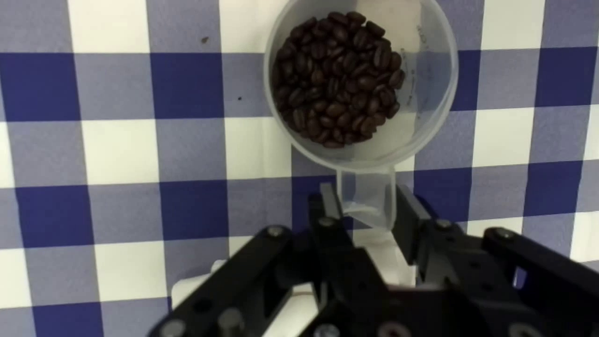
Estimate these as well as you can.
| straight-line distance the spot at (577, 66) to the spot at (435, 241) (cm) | 22.0 |
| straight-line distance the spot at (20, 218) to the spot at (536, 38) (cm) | 36.6 |
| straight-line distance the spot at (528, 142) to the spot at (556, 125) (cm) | 2.4 |
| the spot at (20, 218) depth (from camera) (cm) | 22.2 |
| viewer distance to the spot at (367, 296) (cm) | 8.6 |
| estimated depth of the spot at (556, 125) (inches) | 9.8 |
